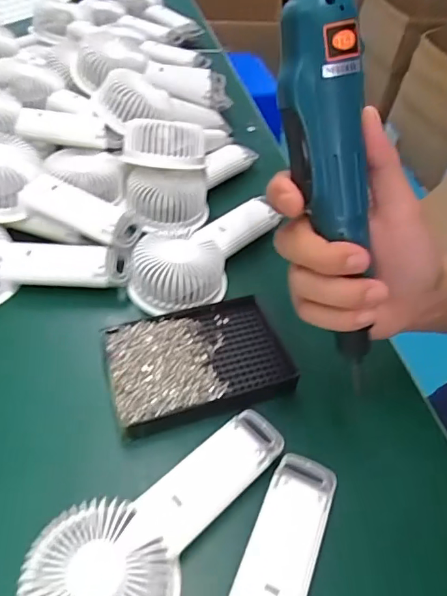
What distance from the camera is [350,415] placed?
40.8cm

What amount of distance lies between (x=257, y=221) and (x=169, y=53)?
1.242 ft

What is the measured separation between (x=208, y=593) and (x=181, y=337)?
18.0 centimetres

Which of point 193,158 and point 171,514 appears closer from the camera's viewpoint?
point 171,514

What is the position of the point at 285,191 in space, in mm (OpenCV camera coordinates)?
(33, -56, 256)

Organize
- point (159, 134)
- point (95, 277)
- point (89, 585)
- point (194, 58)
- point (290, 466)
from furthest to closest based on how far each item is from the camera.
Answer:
point (194, 58) → point (159, 134) → point (95, 277) → point (290, 466) → point (89, 585)

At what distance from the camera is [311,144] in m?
0.25

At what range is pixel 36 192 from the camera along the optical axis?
1.415 feet

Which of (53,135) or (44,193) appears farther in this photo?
(53,135)

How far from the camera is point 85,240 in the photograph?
0.45 meters

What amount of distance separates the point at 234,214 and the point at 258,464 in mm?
250

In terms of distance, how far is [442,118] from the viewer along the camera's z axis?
1800 millimetres

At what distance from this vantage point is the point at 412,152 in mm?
1825

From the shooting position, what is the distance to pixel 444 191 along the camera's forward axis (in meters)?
1.38

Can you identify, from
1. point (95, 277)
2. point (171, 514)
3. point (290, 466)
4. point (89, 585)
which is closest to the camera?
point (89, 585)

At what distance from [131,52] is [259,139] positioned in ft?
0.61

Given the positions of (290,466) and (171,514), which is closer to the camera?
(171,514)

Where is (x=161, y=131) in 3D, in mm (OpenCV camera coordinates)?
(-60, -162, 474)

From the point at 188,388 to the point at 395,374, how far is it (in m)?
0.18

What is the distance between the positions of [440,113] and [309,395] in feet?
5.74

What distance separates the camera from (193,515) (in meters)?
0.29

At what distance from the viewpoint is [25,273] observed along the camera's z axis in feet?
1.34

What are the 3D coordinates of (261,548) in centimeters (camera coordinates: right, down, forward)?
(2.3, 14.8, 28.7)
